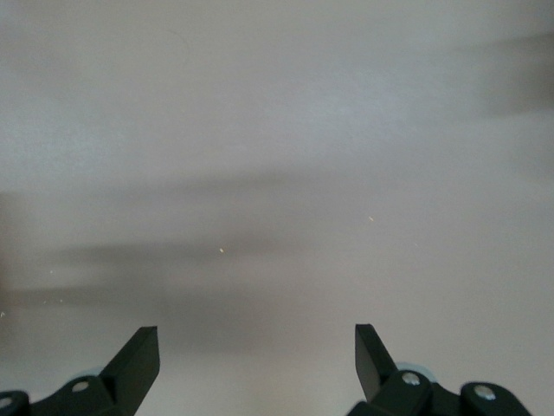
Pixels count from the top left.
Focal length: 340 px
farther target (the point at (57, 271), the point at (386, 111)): the point at (57, 271)
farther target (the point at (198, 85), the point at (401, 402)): the point at (198, 85)
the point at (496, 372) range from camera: 55.5 centimeters
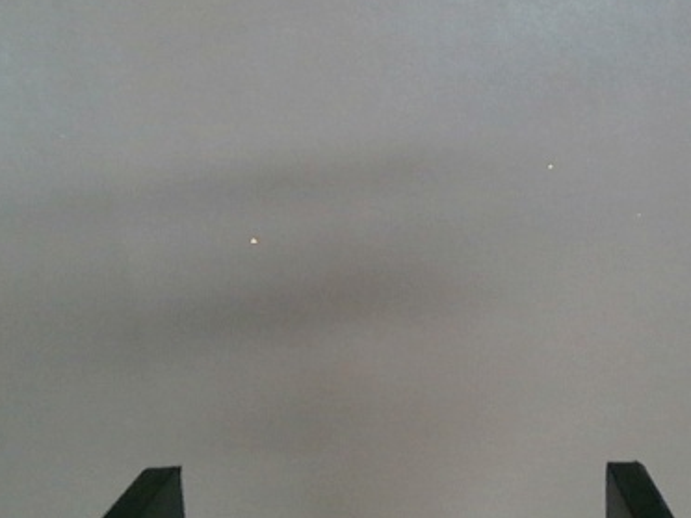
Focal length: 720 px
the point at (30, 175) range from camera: 61.3 centimeters
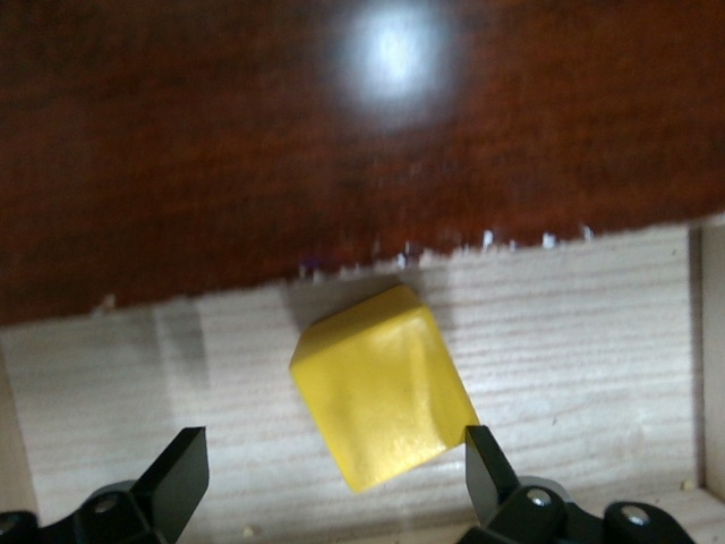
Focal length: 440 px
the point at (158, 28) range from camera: 9.4 centimeters
